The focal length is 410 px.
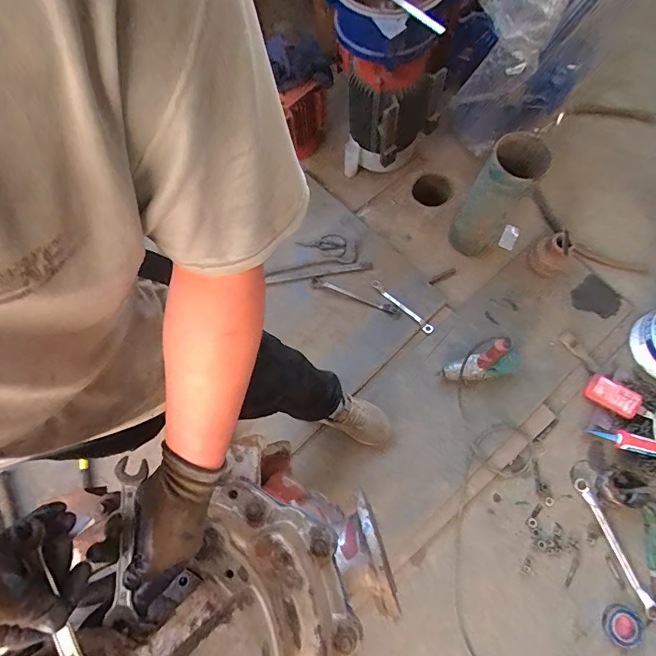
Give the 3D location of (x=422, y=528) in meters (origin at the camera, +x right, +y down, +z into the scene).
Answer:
(0.277, 0.587, 1.214)

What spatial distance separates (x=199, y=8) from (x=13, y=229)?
13.3 centimetres

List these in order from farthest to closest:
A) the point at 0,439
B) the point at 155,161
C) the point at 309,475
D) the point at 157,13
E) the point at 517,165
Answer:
the point at 309,475, the point at 517,165, the point at 0,439, the point at 155,161, the point at 157,13

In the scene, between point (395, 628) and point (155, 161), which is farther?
point (395, 628)

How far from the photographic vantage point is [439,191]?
1.509m

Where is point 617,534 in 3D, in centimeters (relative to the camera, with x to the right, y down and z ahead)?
(84.5, 60.3, 121.0)

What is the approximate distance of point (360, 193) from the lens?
145.6 centimetres

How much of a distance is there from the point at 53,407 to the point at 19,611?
0.163 meters

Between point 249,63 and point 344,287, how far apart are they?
119.9 centimetres

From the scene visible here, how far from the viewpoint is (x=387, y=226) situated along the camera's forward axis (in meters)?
1.568

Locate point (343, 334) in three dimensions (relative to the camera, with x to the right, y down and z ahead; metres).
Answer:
(0.052, 0.021, 1.378)

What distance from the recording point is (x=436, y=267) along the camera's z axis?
146.7 centimetres

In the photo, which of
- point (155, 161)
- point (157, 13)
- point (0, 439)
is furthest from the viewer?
point (0, 439)

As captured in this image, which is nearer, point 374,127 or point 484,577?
point 484,577

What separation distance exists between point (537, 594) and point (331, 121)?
5.273ft

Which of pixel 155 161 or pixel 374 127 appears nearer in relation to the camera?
pixel 155 161

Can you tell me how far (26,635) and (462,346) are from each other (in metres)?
1.265

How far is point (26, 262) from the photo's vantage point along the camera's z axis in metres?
0.217

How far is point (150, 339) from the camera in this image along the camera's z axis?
0.482 meters

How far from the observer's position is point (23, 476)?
1.272 m

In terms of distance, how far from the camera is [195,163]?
0.775ft

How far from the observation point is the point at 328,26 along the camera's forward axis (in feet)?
4.525

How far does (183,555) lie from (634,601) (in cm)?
134.0
